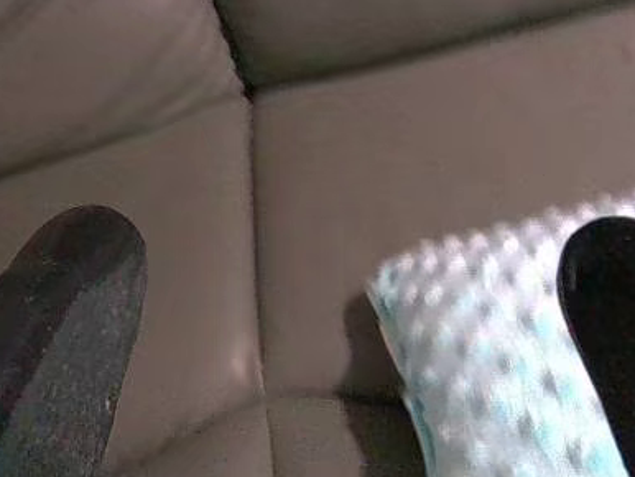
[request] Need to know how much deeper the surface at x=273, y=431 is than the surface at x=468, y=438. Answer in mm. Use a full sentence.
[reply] Subtracting the depth of the surface at x=468, y=438 from that of the surface at x=273, y=431 gives 116 mm.
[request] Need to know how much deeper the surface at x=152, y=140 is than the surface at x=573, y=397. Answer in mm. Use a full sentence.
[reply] Subtracting the depth of the surface at x=573, y=397 from that of the surface at x=152, y=140 gives 296 mm.
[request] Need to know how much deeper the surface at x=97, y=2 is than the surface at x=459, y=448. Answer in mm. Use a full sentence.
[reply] Subtracting the depth of the surface at x=459, y=448 from that of the surface at x=97, y=2 gives 249 mm.
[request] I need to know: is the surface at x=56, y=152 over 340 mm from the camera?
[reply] Yes.
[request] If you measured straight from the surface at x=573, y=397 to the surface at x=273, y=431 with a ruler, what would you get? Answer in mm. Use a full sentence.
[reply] Taking depth into account, the surface at x=573, y=397 and the surface at x=273, y=431 are 190 mm apart.
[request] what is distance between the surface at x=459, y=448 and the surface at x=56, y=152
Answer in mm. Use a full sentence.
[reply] As the crow flies, the surface at x=459, y=448 to the surface at x=56, y=152 is 447 mm.
